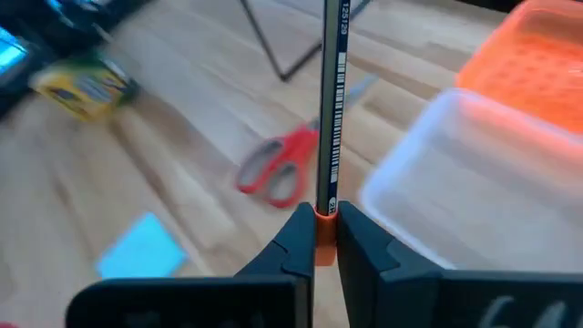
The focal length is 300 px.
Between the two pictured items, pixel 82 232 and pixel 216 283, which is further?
pixel 82 232

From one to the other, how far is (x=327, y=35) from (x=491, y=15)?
13.88 inches

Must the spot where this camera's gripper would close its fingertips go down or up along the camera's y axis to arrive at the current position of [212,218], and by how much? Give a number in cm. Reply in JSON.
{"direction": "down", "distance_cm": 3.6}

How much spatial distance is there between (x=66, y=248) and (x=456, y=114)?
0.447 m

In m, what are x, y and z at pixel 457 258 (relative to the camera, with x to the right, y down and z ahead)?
(0.123, 0.072, 0.226)

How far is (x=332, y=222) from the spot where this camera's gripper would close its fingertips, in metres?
0.015

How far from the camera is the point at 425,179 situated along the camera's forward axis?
262 mm

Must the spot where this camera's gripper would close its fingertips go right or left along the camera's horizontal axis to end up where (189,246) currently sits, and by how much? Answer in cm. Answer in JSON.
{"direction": "left", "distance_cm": 11.9}

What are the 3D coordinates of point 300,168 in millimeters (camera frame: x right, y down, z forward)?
(2, 3, 298)

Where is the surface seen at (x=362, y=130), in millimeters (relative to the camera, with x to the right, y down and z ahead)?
(66, -36, 304)

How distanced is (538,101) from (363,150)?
0.161 m

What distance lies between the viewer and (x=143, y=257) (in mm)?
302

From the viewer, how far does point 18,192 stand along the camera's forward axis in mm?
409

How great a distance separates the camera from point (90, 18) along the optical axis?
1.777 ft

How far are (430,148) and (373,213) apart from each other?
3.23 inches

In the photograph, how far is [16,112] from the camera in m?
0.516

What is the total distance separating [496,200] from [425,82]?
13.9cm

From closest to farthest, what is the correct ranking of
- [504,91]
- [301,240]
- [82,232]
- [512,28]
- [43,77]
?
[301,240] → [504,91] → [512,28] → [82,232] → [43,77]

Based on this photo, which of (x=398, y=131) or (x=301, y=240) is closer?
(x=301, y=240)

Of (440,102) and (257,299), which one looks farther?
(440,102)

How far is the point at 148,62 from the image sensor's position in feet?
1.560

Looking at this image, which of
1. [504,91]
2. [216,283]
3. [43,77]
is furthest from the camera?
[43,77]

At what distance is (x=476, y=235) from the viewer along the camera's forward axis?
9.04 inches

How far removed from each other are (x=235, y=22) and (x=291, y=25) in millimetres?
101

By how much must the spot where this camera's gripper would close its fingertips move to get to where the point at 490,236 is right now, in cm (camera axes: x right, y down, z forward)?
(13.9, 3.6, 11.8)

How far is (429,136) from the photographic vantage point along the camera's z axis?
27.9cm

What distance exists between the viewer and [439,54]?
32.2cm
